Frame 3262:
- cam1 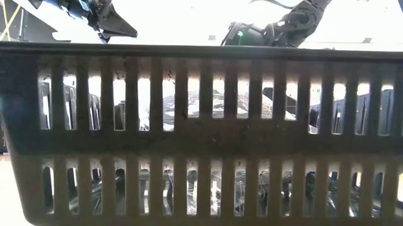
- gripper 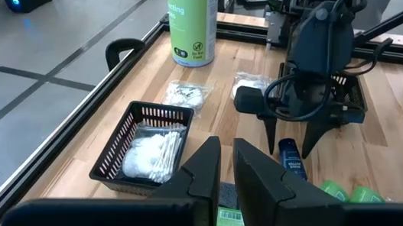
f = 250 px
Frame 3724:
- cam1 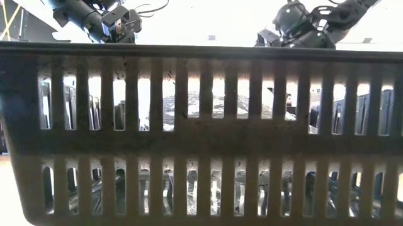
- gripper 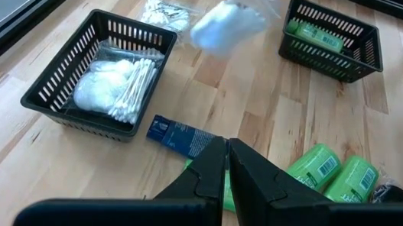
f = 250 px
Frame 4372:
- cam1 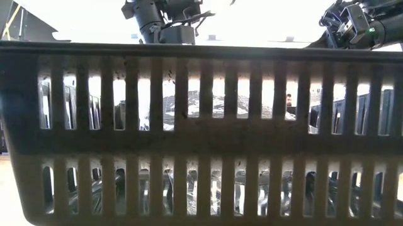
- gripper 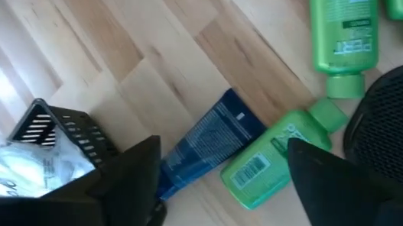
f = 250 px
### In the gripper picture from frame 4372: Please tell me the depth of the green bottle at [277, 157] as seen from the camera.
17.5 cm.

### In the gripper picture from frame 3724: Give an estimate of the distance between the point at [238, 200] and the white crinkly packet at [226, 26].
22.1 cm.

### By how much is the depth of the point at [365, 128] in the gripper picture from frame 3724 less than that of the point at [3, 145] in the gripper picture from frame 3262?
116.8 cm.

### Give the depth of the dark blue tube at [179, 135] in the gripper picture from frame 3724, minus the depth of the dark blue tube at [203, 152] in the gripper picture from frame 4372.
8.0 cm.

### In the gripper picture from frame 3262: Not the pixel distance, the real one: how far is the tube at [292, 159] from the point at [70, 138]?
37.5 cm.

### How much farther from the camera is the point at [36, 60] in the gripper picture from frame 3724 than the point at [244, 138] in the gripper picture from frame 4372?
12.5 cm.

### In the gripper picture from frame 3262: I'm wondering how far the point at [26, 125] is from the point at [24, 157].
30.4 cm.

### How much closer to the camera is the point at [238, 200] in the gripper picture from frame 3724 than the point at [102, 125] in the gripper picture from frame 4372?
16.5 cm.

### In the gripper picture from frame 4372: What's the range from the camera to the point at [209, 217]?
22.3 cm.

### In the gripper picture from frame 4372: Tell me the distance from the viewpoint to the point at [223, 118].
20.3 cm.

